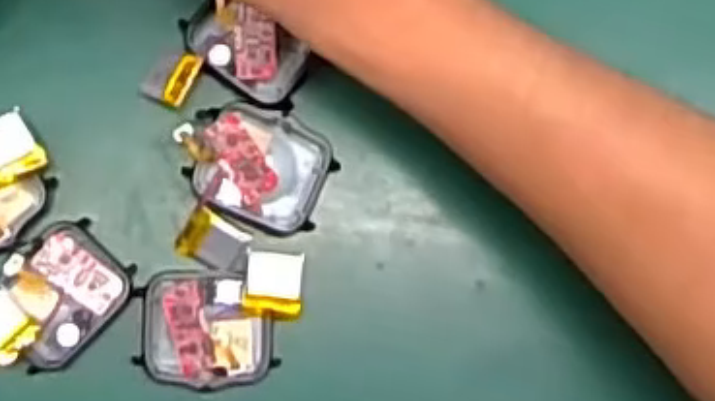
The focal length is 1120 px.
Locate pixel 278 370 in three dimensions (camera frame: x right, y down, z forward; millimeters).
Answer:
(-28, 59, 390)

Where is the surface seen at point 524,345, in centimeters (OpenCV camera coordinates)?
(5.7, 5.0, 39.9)

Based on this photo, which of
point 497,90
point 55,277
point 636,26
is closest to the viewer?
point 497,90

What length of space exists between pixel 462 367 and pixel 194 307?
9.6 cm

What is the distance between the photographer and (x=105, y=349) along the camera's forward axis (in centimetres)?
37.3

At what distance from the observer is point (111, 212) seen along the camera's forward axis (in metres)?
0.39

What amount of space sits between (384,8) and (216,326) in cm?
12.7

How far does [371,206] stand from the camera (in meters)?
0.40

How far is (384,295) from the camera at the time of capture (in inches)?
15.66

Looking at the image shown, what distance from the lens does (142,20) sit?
38.9 cm

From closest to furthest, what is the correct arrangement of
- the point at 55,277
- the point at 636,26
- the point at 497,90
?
the point at 497,90 < the point at 55,277 < the point at 636,26

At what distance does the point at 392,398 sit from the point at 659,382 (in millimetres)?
90

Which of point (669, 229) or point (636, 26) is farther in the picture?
point (636, 26)

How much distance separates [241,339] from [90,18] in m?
0.12

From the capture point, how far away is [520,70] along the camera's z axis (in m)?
0.33

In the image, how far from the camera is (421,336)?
39.8cm

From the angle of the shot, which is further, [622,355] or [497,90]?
[622,355]

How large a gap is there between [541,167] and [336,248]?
0.282 feet

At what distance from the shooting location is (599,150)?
0.34 meters

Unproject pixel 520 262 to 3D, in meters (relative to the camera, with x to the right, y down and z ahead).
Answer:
(0.057, 0.021, 0.402)

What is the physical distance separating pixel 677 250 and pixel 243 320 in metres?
0.14

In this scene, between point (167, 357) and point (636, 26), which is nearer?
point (167, 357)

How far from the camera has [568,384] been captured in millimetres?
397
